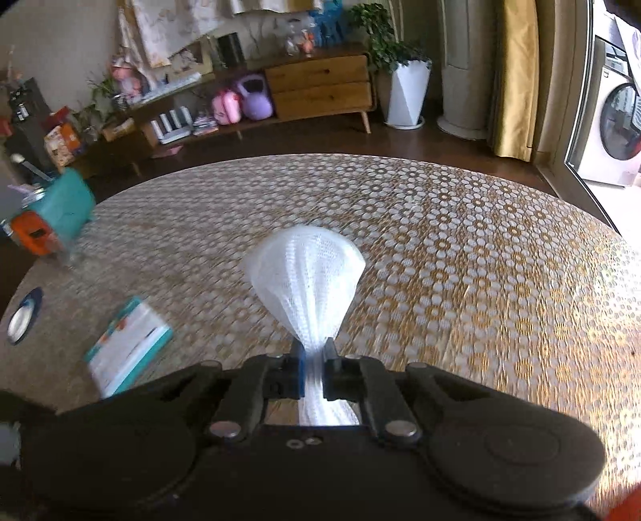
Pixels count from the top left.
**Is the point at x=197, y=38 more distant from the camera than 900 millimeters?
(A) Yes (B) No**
A

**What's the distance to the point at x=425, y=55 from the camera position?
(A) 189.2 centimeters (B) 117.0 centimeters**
B

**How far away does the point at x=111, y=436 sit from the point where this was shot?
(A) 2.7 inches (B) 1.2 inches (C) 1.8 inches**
C

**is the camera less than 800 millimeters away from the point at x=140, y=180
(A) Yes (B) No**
B

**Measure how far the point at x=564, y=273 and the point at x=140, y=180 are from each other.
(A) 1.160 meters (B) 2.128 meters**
B

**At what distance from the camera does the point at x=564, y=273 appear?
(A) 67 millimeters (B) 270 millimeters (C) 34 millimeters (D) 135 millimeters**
B

